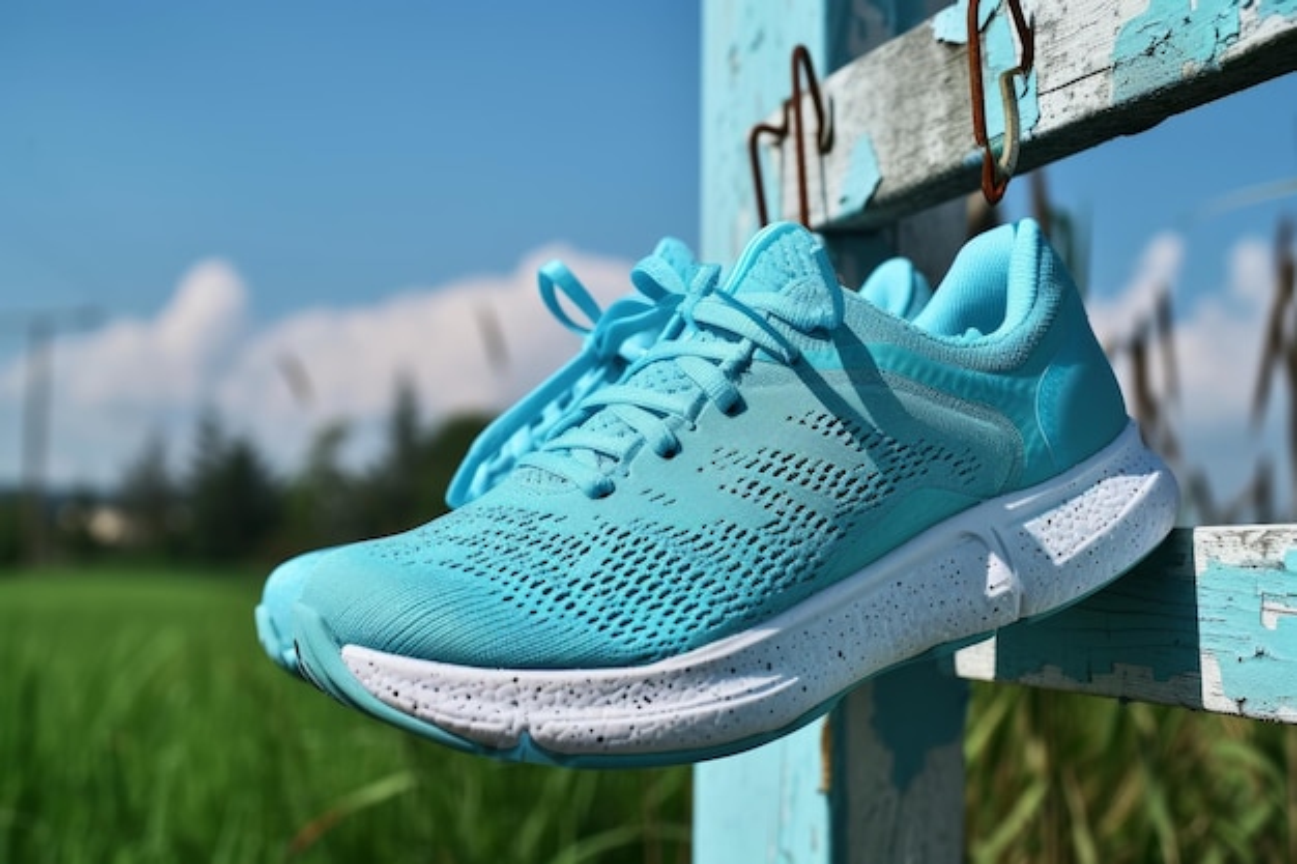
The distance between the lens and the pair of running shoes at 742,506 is 0.599 metres.
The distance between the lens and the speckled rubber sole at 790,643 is 0.589 metres.
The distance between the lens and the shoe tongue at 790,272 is 0.625 metres.
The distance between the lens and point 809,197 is 0.800 metres.
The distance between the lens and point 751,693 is 0.578 metres.
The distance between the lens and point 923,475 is 0.619 metres.
